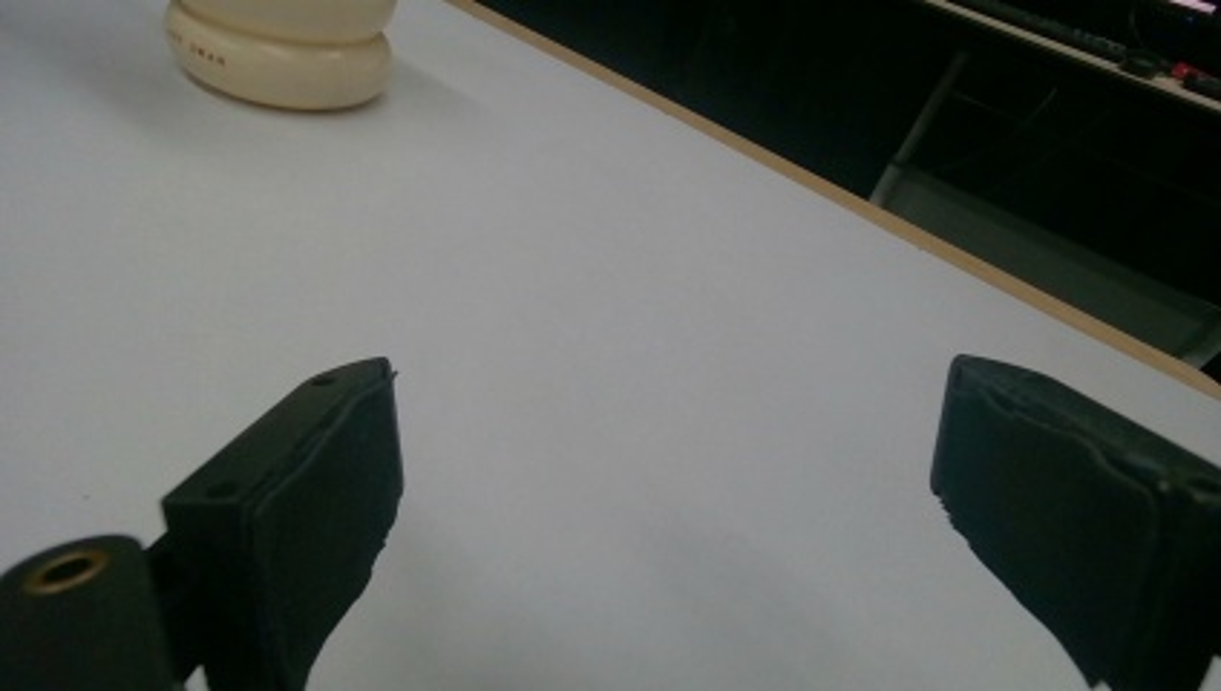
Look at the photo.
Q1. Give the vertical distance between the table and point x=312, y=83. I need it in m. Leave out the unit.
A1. 0.018

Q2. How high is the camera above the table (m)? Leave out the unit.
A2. 0.140

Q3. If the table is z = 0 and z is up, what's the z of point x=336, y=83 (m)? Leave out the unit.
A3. 0.018

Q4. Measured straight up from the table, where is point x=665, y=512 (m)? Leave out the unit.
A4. 0.000

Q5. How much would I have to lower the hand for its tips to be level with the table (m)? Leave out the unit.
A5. 0.070

